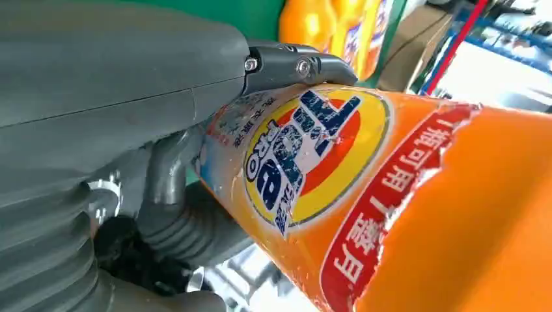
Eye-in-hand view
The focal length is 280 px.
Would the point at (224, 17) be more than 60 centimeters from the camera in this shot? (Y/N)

N

